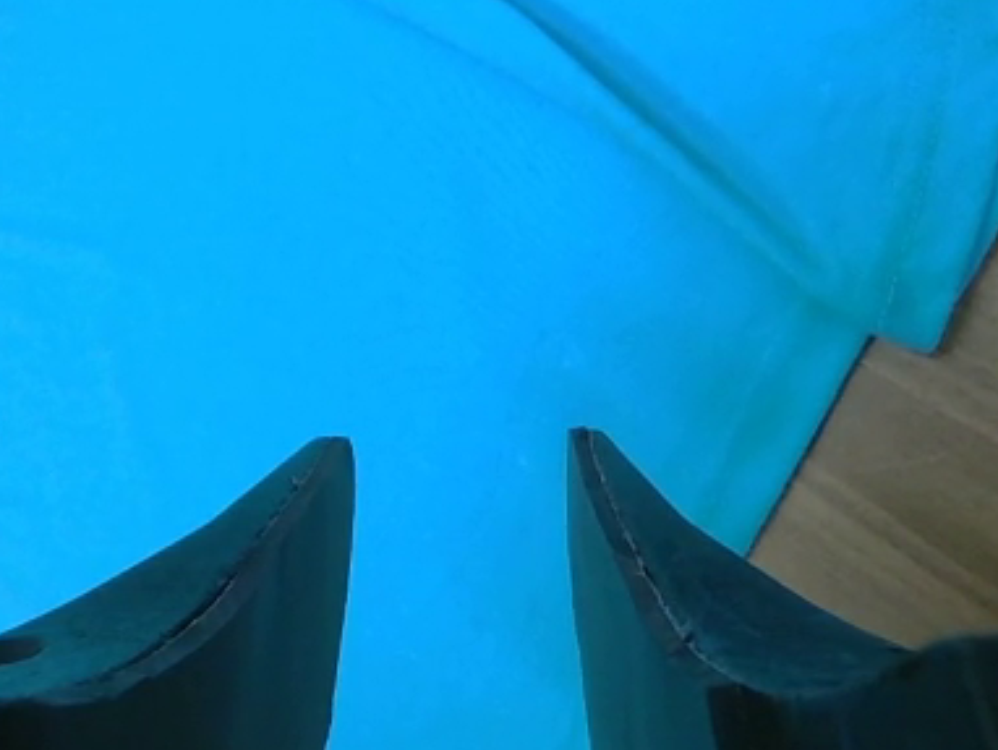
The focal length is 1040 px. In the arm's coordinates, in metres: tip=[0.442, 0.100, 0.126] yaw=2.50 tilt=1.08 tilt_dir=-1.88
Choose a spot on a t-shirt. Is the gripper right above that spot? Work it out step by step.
T-shirt: pixel (178, 82)
Going straight down, the gripper lands at: (694, 450)
Error right in the image ≈ -0.163 m
Error up in the image ≈ 0.115 m
Image right, in the arm's axes = (cos(yaw), sin(yaw)) = (cos(2.50), sin(2.50)) = (-0.801, 0.598)
Image up, in the arm's axes = (-sin(yaw), cos(yaw)) = (-0.598, -0.801)
Move = error right · image right + error up · image up = -0.163 · (-0.801, 0.598) + 0.115 · (-0.598, -0.801) = (0.062, -0.190) m
New position = tip + move = (0.442, 0.100) + (0.062, -0.190) = (0.504, -0.090) m
Distance to move = √(0.062² + (-0.190)²) = 0.200 m
Lined up (within 0.02 m)? 0.200 ≥ 0.02, so no
